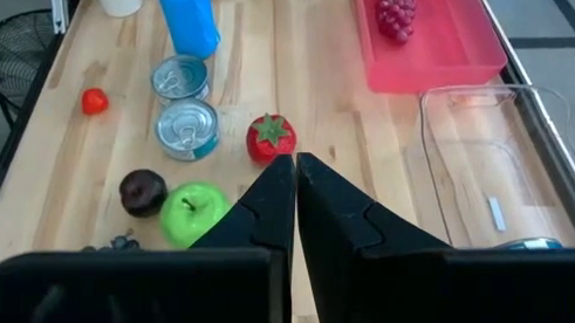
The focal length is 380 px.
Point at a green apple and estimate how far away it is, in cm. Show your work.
Location: (198, 205)
Edges: (164, 232), (218, 187)
Size in the image = √((218 - 164)² + (232 - 187)²) = 70 px
True size ≈ 7.3 cm
Depth = focal length · true size / size in the image = 380 · 7.3 / 70 = 39.6 cm
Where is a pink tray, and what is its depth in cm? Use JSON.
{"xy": [452, 54], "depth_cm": 61.7}
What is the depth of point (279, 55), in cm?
63.0
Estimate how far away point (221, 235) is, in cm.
6.3
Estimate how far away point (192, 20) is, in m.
0.56
